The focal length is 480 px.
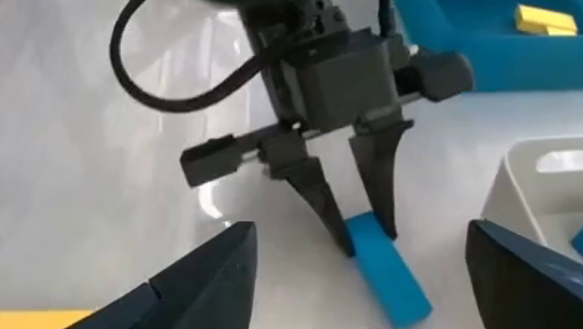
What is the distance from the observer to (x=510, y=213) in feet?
0.864

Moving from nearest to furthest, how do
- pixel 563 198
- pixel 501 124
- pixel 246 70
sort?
1. pixel 246 70
2. pixel 563 198
3. pixel 501 124

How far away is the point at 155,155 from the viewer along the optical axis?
1.176 feet

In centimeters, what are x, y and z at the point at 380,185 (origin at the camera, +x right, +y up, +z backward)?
(5.5, -1.3, -29.3)

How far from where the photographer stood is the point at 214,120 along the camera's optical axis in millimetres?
385

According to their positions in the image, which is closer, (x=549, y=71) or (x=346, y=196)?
(x=346, y=196)

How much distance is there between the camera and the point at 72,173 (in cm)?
34.5

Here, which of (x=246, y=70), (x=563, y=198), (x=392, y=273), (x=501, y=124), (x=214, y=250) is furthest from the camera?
(x=501, y=124)

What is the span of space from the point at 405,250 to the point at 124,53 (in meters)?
0.293

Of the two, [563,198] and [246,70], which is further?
[563,198]

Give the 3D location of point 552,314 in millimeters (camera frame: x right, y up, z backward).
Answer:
(42, -24, -73)

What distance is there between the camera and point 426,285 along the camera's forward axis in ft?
0.987

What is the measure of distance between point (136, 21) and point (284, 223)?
262mm

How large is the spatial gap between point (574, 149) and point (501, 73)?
13.7 cm

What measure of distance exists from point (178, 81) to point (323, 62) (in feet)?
0.725

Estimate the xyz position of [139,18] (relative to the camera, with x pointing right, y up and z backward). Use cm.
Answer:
(-14.3, 13.8, -46.5)

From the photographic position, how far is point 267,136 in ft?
0.869

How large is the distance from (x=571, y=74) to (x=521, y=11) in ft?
0.368

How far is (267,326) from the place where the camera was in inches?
11.01

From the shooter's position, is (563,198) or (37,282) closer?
(37,282)

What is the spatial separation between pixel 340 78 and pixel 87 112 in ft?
0.792

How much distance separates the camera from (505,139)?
1.282 ft

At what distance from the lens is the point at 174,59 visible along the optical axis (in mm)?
430
